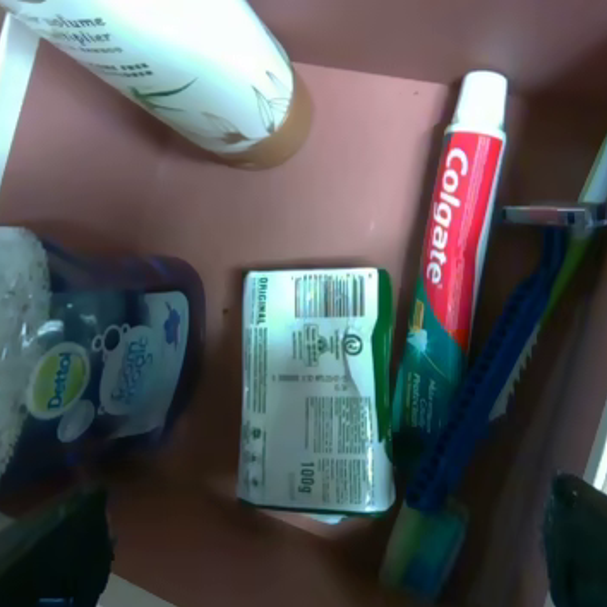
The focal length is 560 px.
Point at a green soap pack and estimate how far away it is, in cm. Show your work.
Pixel: (314, 386)
Edge pixels: (315, 266), (315, 516)
Apparent span = 516 - 266 = 250 px
Physical span ≈ 8.8 cm
Depth = focal length · physical span / apparent span = 560 · 8.8 / 250 = 19.7 cm
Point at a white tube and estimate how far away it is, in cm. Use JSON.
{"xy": [165, 62], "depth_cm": 14.8}
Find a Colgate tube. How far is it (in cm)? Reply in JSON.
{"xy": [451, 240], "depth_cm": 19.5}
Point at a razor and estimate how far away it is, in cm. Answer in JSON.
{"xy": [582, 203], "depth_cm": 19.1}
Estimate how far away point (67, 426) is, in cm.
17.3
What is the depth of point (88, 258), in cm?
18.0
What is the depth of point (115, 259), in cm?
19.5
